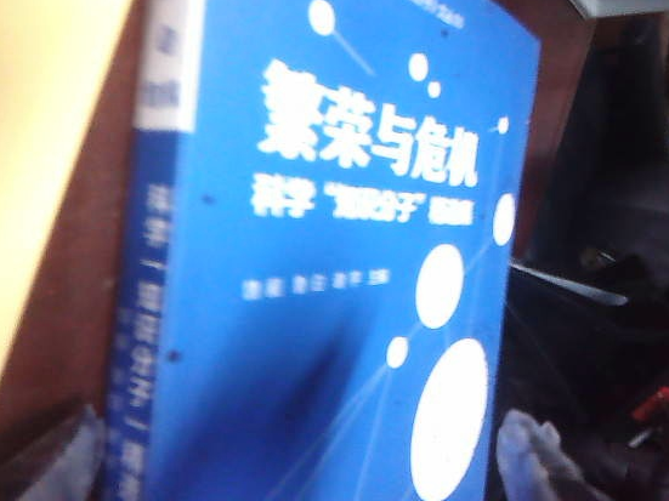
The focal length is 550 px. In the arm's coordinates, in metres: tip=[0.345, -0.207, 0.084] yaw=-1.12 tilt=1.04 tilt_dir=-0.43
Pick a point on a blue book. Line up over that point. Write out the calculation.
Blue book: at (334, 97)
Going straight down, the gripper lands at: (213, 406)
Error right in the image ~ 0.026 m
Error up in the image ~ 0.067 m
Image right, in the arm's axes = (cos(yaw), sin(yaw)) = (cos(-1.12), sin(-1.12)) = (0.436, -0.900)
Image up, in the arm's axes = (-sin(yaw), cos(yaw)) = (0.900, 0.436)
Move = error right * image right + error up * image up = 0.026 * (0.436, -0.900) + 0.067 * (0.900, 0.436) = (0.072, 0.006) m
Target = tip + move = (0.345, -0.207) + (0.072, 0.006) = (0.417, -0.201) m
Distance to move = sqrt(0.072**2 + 0.006**2) = 0.072 m
Lined up to begin with (within 0.02 m)? 0.072 >= 0.02, so no
